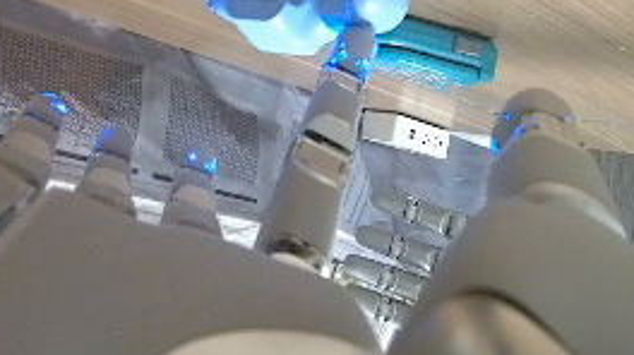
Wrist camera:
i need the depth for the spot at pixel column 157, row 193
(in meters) about 0.616 m
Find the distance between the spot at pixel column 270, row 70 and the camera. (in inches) about 26.8 in
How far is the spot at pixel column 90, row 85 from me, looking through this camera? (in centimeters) about 55.7 cm
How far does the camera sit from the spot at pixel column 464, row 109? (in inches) about 26.7 in
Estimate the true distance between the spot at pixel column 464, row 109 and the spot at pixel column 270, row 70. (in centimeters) about 24.4 cm
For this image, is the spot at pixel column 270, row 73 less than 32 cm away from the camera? nope
